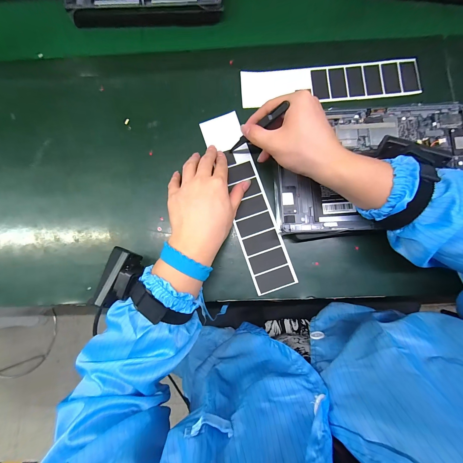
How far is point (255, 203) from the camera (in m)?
0.327
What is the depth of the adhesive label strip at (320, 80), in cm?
34.9
